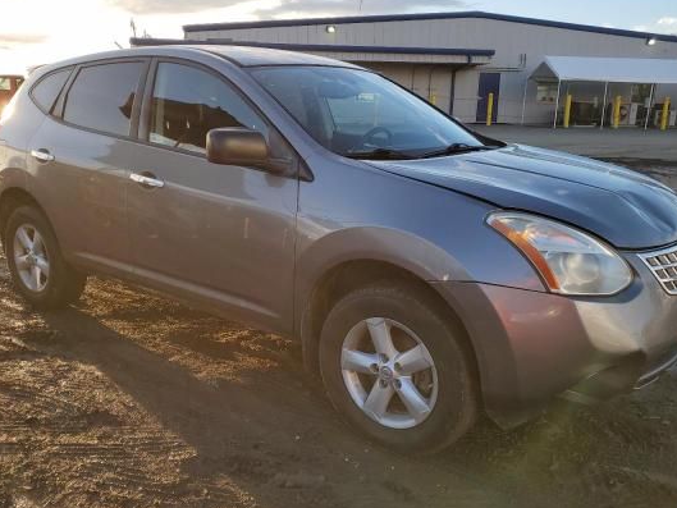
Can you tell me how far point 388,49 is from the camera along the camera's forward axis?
100 ft

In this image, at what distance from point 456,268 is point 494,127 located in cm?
3021

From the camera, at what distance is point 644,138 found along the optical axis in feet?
78.2

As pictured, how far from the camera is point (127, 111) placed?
12.9ft

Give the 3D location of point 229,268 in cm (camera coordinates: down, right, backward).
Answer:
(7, -56, -335)

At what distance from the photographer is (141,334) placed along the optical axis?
14.4 ft

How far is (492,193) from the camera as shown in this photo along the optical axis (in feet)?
8.84

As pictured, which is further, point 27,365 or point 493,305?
point 27,365

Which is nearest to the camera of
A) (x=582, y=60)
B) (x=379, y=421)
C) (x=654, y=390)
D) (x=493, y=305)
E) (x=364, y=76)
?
(x=493, y=305)

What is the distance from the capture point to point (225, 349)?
4.16 meters

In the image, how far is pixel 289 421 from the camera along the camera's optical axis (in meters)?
3.26

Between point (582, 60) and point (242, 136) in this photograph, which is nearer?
point (242, 136)

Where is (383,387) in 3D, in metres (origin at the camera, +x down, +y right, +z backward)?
(0.61, 0.20, -2.96)

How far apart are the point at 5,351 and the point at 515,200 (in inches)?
127

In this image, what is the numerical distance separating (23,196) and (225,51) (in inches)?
77.0

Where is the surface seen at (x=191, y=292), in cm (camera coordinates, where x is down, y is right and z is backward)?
(21, -82, -360)

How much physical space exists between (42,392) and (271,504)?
164 cm

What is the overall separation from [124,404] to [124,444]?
0.41 m

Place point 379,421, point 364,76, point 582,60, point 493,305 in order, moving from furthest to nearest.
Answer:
point 582,60, point 364,76, point 379,421, point 493,305

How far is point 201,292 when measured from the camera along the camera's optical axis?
3.55 meters

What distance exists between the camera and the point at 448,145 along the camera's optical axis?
3.69 m

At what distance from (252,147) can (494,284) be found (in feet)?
4.24
